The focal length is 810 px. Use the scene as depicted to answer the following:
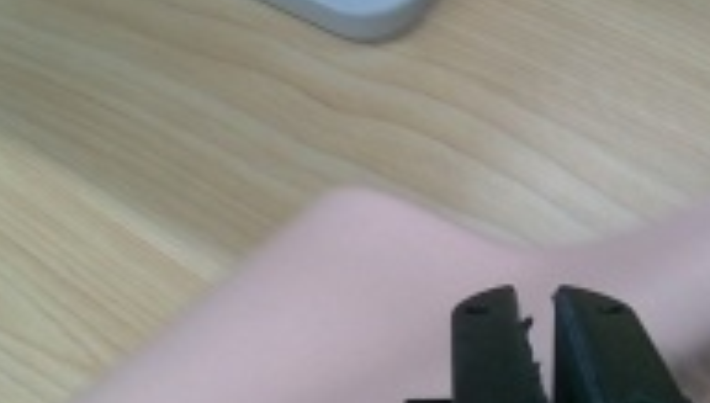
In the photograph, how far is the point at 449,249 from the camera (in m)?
0.24

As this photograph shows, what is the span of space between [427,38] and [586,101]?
0.190 ft

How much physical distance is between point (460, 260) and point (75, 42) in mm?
155

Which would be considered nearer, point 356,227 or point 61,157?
point 356,227

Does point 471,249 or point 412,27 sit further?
point 412,27

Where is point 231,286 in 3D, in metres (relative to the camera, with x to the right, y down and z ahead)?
(-0.036, 0.025, 0.243)

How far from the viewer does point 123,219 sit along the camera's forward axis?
262 mm

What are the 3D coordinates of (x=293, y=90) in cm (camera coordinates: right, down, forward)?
(-1.9, -3.6, 27.5)

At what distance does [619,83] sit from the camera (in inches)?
10.21

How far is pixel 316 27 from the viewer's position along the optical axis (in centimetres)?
28.5

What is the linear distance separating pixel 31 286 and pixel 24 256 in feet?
0.04

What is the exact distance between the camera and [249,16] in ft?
0.95

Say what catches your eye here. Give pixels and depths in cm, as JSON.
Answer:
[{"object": "slipper", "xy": [242, 390], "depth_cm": 22.6}]

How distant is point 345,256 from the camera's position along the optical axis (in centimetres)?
24.1

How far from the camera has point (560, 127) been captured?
0.836 feet

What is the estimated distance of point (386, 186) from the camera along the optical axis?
25.4 centimetres

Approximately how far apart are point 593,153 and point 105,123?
158mm

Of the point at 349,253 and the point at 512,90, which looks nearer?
the point at 349,253
